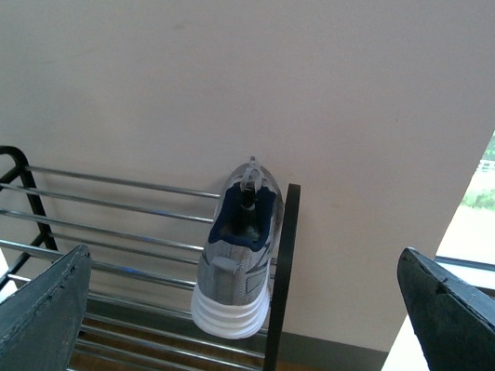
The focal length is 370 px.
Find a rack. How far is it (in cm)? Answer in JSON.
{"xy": [29, 193], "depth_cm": 71.6}
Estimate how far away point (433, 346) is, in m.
0.085
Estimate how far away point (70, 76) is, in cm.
59.0
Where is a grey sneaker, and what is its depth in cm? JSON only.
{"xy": [231, 291], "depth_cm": 38.1}
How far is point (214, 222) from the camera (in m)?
0.418
